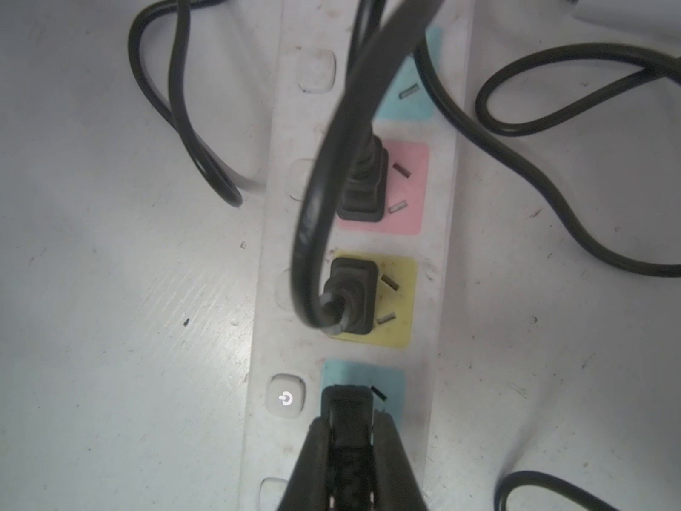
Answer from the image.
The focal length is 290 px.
Compared with the black plug at [346, 401], is the lit button at [284, 399] closer to the camera?
[A] No [B] Yes
-> A
Compared with the point at [354, 251], is the point at [1, 32] closer to the camera?
[A] Yes [B] No
-> B
Compared with the point at [188, 178], is the point at [332, 396] closer to the camera?
[A] Yes [B] No
-> A
depth of the point at [408, 99]
[A] 61 mm [B] 119 mm [C] 233 mm [D] 454 mm
-> B
depth of the point at [285, 177]
[A] 32 mm [B] 63 mm [C] 126 mm [D] 16 mm
-> C
